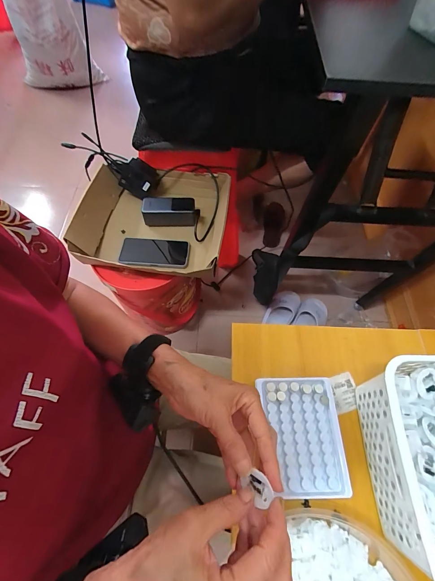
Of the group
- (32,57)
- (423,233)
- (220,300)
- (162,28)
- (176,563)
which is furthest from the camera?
(32,57)

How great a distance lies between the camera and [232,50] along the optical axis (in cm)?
45.7

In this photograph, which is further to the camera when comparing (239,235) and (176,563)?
(239,235)

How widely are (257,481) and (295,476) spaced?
0.108 meters

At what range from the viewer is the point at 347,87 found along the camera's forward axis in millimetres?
310

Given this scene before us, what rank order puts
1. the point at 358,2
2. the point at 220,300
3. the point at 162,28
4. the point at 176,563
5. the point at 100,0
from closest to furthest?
the point at 176,563 → the point at 162,28 → the point at 358,2 → the point at 220,300 → the point at 100,0

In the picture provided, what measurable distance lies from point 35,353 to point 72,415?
7.2cm

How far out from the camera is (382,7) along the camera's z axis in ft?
1.642

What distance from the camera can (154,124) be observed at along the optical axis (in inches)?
24.18

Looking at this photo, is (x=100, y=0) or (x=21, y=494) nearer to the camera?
(x=21, y=494)

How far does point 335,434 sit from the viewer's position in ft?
1.099

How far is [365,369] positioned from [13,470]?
42.3 centimetres

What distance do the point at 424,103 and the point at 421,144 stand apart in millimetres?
173

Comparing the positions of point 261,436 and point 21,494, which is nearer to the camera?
point 21,494

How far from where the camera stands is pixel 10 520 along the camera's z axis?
0.188m

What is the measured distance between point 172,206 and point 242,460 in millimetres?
572

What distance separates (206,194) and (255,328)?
463 millimetres

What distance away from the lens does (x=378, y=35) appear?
56.2cm

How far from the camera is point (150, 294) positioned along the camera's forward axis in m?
0.651

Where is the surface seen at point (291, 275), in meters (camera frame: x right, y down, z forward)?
(0.290, -0.057, 1.065)

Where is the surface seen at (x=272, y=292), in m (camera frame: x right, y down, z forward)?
(0.153, 0.006, 0.754)

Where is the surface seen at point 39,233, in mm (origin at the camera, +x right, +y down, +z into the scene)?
(-182, -59, 277)

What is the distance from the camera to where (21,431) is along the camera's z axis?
191 mm
